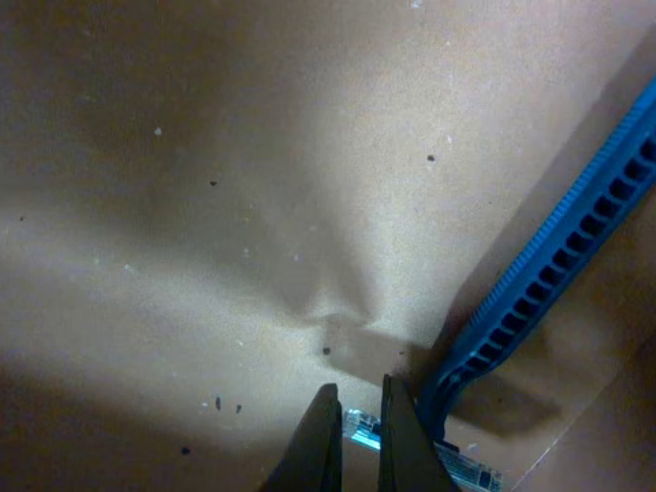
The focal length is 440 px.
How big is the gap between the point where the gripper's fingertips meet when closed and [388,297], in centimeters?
2.8

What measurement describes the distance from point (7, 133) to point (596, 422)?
6.22 inches

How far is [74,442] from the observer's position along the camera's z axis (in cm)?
12.3

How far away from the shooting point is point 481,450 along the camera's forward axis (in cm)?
12.5

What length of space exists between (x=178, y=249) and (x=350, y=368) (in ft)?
0.171

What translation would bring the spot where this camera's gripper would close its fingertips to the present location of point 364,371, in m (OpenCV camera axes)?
(0.006, -0.002, 0.020)

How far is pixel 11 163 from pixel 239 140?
4.9 cm

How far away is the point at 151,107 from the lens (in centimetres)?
9.2

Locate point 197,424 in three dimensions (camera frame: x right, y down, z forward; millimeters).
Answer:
(-35, 48, 121)

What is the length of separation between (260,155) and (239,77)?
0.63 inches

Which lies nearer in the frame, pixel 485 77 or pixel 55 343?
pixel 485 77

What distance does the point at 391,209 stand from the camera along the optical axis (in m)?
0.100

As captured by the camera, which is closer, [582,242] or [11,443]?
[582,242]

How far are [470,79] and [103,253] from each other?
0.090 metres

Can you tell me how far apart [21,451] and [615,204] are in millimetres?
164

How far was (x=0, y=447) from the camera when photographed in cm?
12.4

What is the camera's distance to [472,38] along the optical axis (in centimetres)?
8.7

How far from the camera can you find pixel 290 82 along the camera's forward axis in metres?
0.090

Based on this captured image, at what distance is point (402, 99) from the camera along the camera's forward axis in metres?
0.091

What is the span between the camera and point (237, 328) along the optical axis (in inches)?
4.36

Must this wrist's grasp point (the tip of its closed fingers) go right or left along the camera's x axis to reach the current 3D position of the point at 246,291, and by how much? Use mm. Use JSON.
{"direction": "left", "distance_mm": 23}

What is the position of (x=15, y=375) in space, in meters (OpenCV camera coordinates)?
(-0.080, 0.033, 0.115)

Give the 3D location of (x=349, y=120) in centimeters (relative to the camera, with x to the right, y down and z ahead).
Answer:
(0.5, -2.6, 9.3)

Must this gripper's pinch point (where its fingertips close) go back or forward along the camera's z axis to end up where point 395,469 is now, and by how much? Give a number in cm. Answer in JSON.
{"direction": "back", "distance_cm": 3.0}
